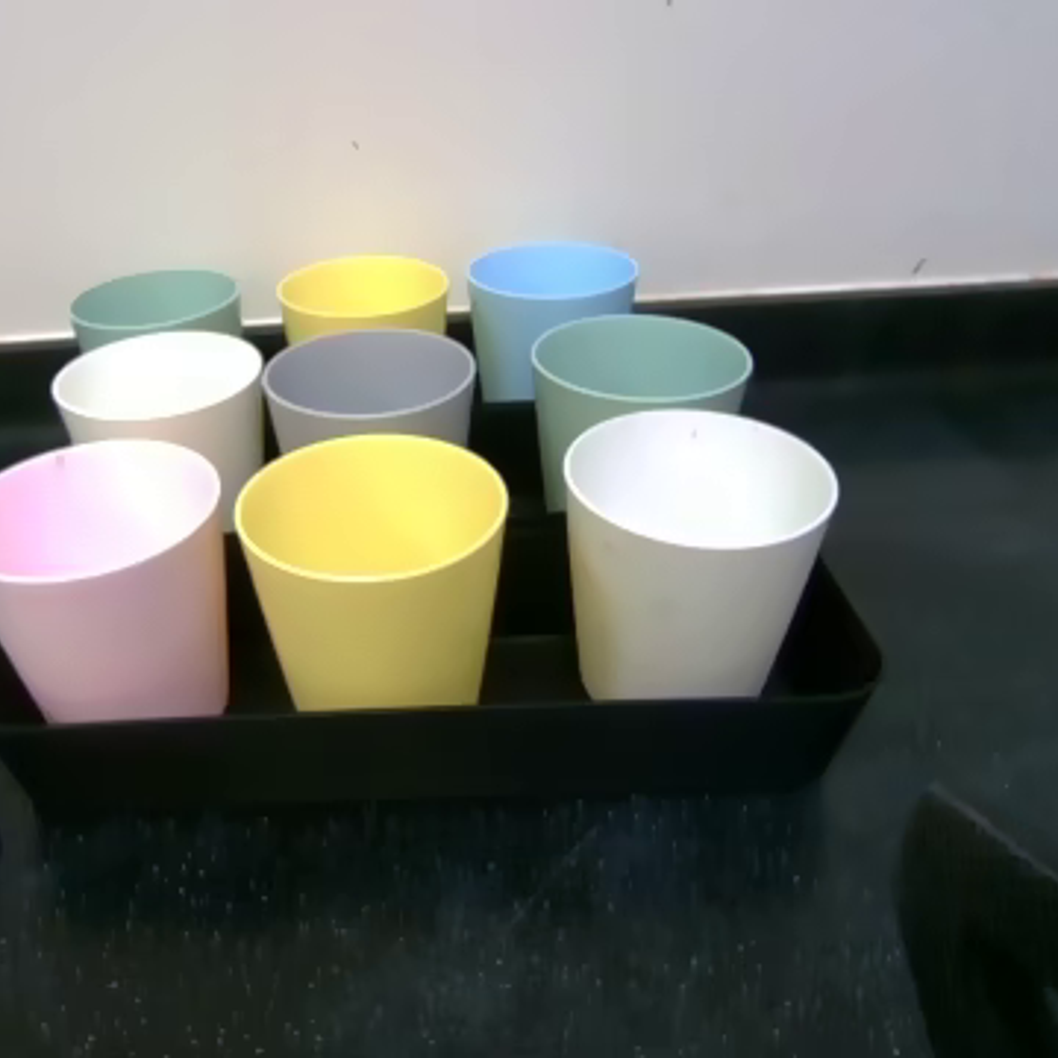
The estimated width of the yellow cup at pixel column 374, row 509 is 6.4 cm.
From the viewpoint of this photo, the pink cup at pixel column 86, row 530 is 28.8 cm away.
